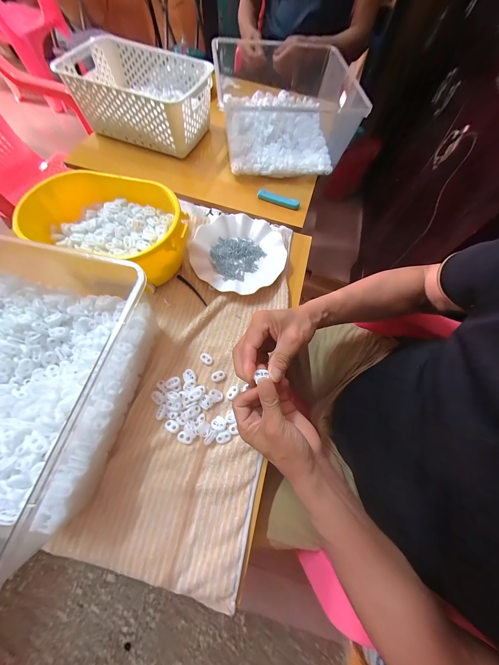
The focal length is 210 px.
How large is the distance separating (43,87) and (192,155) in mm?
540

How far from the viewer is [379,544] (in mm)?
229

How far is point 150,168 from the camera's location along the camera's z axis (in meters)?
0.528

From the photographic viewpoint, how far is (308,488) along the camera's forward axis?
235 millimetres

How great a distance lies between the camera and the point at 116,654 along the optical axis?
0.570 m

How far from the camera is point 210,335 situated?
37.0cm

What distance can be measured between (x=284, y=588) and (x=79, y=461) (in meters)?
0.865

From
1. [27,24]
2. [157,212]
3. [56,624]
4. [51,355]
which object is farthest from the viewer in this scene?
[27,24]

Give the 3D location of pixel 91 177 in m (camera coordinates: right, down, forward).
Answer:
(-0.263, -0.259, 0.355)

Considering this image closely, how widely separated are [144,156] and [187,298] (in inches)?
16.86

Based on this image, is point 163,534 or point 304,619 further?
point 304,619

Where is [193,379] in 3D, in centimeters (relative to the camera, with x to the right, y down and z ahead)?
(-8.7, 7.4, 33.3)

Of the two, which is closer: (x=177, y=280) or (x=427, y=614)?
(x=427, y=614)

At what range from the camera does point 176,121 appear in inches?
18.65

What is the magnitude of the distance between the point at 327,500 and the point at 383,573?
0.082 metres

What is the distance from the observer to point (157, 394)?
12.78 inches

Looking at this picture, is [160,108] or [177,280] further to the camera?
[160,108]

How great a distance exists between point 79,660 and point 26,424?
2.759 feet

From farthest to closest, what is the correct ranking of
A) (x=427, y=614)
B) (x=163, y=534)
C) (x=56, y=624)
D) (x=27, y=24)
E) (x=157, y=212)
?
(x=27, y=24) → (x=56, y=624) → (x=157, y=212) → (x=163, y=534) → (x=427, y=614)

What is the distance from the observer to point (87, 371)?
0.278 metres

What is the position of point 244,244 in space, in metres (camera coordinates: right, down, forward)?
(-0.011, -0.181, 0.437)

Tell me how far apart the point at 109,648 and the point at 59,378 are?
839 millimetres

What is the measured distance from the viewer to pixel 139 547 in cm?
26.1
